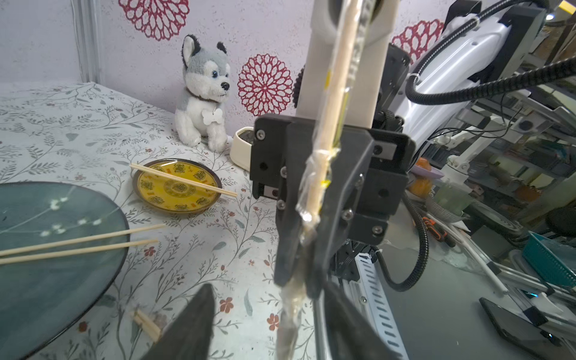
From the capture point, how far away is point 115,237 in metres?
0.25

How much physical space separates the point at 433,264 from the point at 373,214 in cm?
49.2

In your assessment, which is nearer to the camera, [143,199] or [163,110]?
[143,199]

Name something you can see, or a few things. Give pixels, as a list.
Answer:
- packaging (306, 211)

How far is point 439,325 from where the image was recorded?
0.33 meters

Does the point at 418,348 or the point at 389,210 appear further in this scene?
the point at 418,348

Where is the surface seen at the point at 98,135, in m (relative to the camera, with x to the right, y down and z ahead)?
(-0.381, -0.087, 0.440)

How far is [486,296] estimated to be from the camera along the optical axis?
439 millimetres

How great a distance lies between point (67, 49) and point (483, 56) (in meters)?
0.90

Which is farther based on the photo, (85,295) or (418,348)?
(418,348)

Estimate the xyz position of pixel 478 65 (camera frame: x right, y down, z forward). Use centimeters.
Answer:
(26.0, -13.4, 25.6)

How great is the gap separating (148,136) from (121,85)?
30.4 centimetres

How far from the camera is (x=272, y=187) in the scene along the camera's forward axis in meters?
0.15

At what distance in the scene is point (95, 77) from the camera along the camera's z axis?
0.64 m

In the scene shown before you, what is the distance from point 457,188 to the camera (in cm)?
63.8

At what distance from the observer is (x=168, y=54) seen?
1.958 feet

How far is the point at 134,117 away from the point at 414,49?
2.493 feet

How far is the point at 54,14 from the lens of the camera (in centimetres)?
50.4
